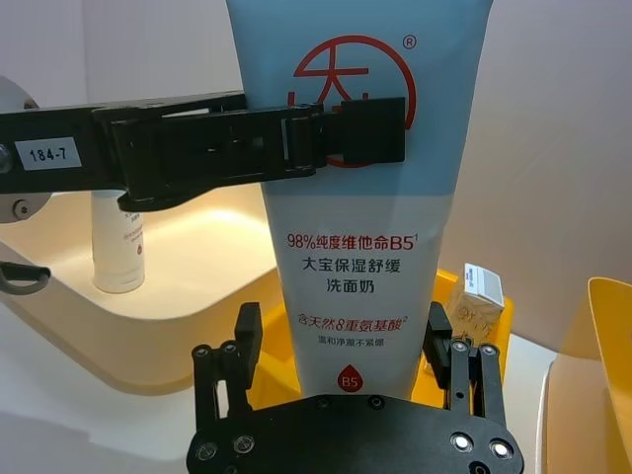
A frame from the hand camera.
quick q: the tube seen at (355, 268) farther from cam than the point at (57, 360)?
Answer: Nope.
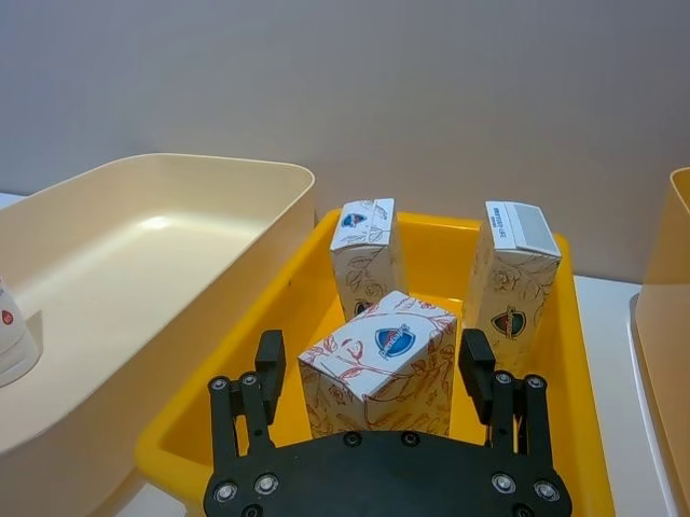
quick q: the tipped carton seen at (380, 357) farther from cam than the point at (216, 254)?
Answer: Nope.
